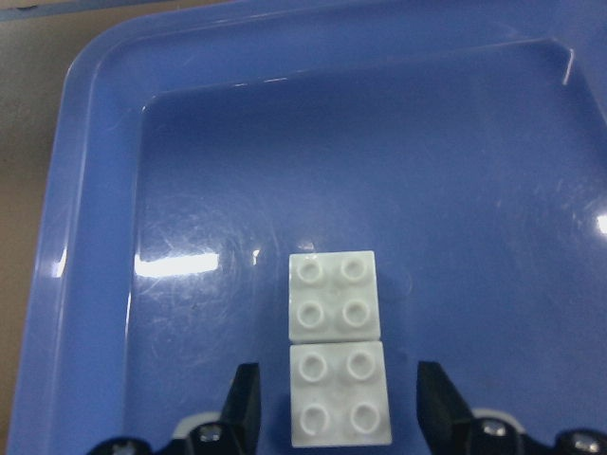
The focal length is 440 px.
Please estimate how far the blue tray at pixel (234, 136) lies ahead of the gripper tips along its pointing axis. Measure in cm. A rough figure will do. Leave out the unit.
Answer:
7
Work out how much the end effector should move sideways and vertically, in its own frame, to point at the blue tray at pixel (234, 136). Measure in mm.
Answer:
left by 47, up by 98
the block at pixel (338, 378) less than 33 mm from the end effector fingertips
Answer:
yes
